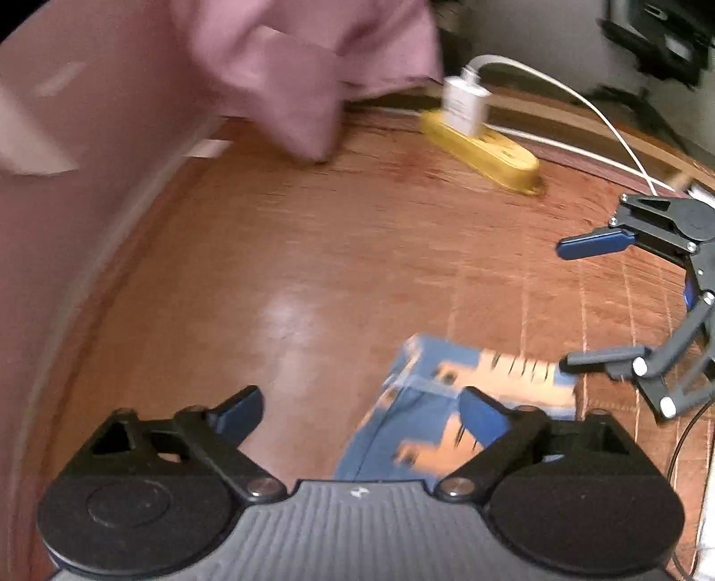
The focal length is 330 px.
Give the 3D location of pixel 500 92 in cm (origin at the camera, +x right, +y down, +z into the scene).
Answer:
(22.4, -33.9, 42.2)

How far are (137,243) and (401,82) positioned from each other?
44.2cm

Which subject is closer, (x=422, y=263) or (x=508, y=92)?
(x=422, y=263)

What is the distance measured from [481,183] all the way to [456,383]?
0.255 m

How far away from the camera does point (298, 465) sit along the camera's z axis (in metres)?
0.225

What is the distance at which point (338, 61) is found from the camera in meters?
0.406

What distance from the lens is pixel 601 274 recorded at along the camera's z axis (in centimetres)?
29.4

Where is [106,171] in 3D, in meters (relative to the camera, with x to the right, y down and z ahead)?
(-0.358, -0.186, 0.339)

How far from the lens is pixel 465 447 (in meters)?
0.208

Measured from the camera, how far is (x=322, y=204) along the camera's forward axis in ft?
1.174

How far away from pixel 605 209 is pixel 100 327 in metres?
0.648

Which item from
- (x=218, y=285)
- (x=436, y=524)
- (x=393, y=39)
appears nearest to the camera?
(x=436, y=524)

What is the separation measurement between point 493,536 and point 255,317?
27.6 cm

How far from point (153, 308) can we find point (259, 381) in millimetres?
157

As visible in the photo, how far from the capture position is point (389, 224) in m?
0.337

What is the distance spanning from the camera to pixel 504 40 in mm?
783

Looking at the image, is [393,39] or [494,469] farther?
[393,39]

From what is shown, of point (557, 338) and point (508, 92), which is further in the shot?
point (508, 92)

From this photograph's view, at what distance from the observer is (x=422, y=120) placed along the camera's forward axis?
0.403 meters

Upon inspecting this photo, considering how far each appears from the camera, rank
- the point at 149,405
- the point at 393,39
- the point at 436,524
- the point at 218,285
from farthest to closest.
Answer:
the point at 393,39, the point at 218,285, the point at 149,405, the point at 436,524

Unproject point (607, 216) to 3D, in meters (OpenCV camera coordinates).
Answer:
(0.319, -0.114, 0.334)

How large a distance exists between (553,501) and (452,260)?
278mm

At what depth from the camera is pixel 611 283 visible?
28.7 centimetres
